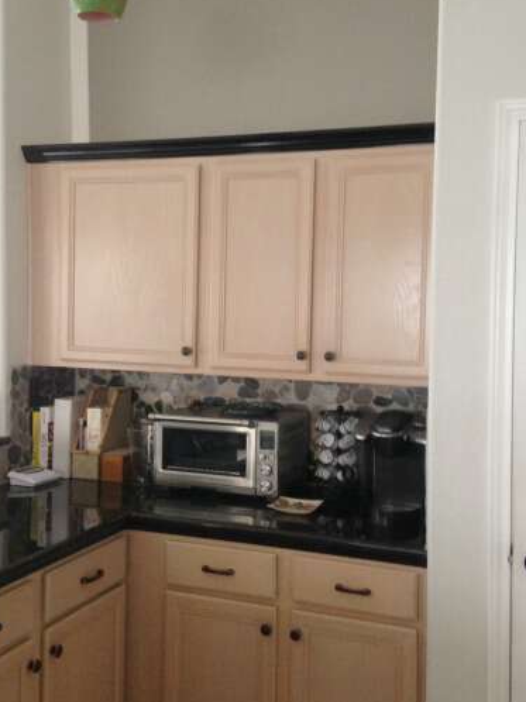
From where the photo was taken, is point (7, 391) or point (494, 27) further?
point (7, 391)

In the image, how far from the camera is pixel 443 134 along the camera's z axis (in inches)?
87.9

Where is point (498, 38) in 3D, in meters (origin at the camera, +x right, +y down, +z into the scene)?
(0.61, -0.80, 2.17)

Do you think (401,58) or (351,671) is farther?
(401,58)

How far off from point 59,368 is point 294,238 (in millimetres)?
1156

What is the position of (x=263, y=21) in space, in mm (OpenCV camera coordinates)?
(0, -1222, 3127)

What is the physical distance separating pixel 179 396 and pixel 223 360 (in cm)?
47

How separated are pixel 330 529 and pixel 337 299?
2.40 feet

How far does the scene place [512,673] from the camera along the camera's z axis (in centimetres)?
223

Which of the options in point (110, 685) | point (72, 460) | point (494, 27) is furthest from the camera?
point (72, 460)

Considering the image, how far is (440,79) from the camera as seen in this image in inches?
87.8

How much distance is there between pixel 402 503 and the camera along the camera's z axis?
2.68 m

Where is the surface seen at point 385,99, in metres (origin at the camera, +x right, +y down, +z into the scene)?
(0.43, -0.89, 2.98)

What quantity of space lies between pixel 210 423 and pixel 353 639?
2.79 feet

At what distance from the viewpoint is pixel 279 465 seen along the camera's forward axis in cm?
284

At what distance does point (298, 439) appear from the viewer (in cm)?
299

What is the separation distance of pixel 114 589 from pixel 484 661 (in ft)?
3.69

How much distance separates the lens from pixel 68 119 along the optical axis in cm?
336

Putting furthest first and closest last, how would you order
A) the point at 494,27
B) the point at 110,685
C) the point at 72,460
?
the point at 72,460, the point at 110,685, the point at 494,27

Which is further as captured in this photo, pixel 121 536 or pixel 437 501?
pixel 121 536

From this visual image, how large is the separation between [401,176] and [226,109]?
0.86 meters

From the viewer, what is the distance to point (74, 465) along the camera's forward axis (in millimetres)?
3127

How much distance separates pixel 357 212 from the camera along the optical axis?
2711 mm
